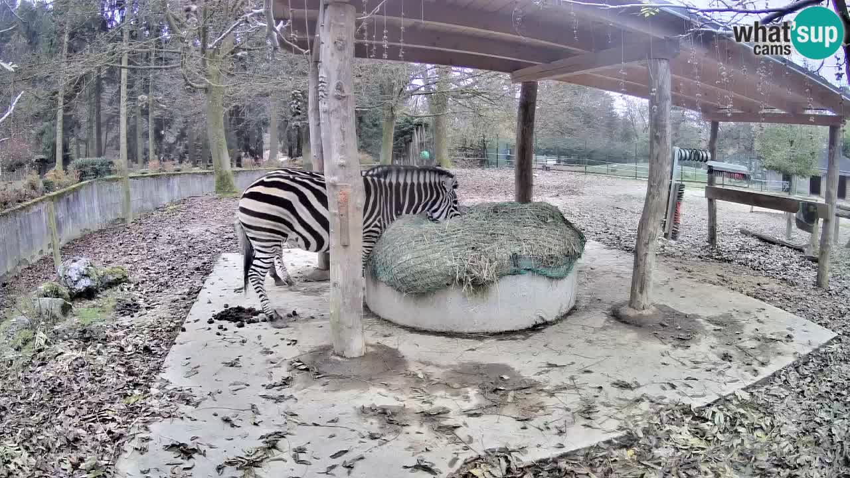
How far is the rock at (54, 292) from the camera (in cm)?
607.8
